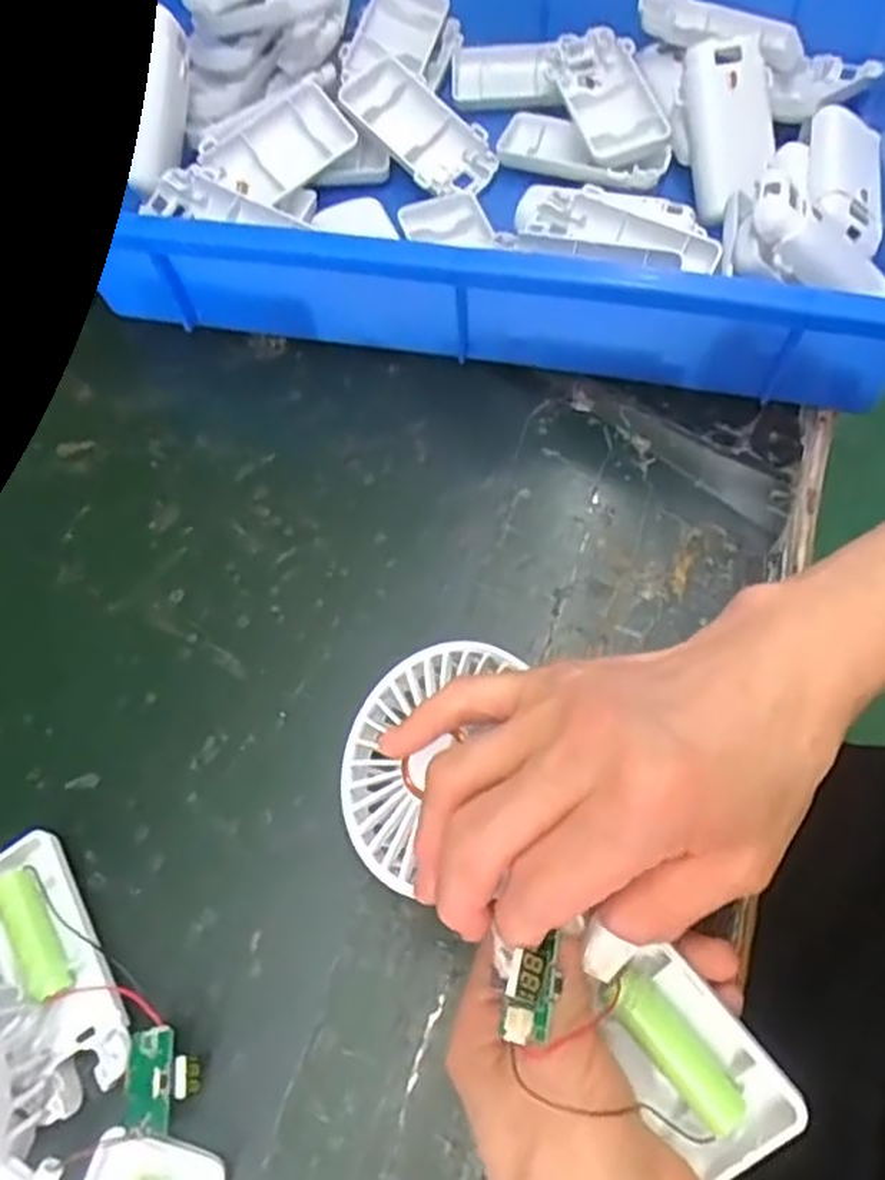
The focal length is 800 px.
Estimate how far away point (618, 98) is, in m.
0.455
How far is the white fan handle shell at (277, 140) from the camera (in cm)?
45.3
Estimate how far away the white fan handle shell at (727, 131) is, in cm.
43.6
